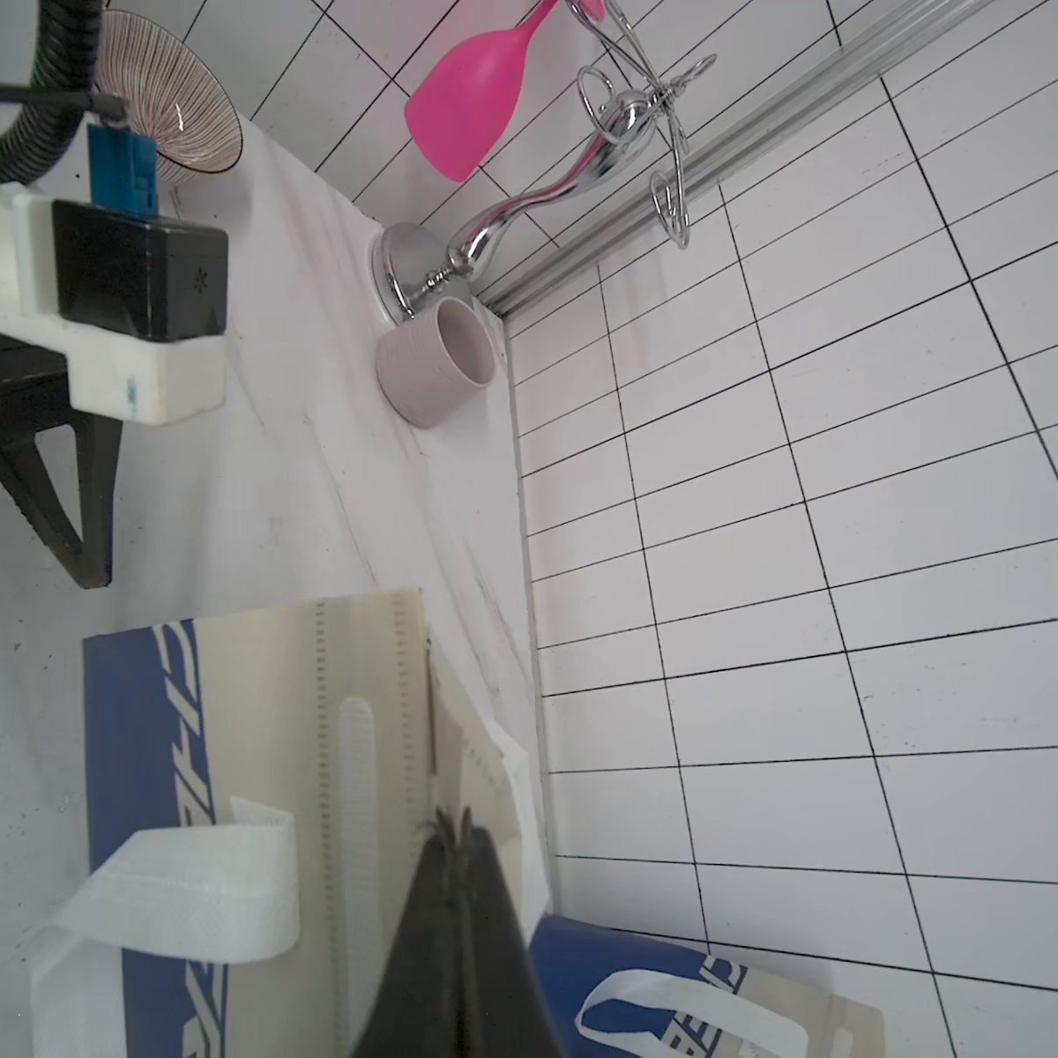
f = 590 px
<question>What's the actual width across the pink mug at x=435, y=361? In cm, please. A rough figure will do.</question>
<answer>12 cm</answer>
